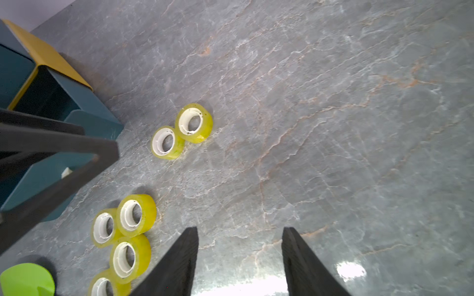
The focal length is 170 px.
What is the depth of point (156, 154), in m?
0.225
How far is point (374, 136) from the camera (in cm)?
17.6
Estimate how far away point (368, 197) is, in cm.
16.7
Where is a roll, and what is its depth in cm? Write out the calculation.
Position in the image: (193, 110)
Edge pixels: (178, 114), (210, 132)
Size in pixels = √((210 − 178)² + (132 − 114)²) = 37 px
Real size ≈ 5.1 cm
Depth = focal length × real size ÷ size in pixels = 170 × 5.1 ÷ 37 = 23.4 cm
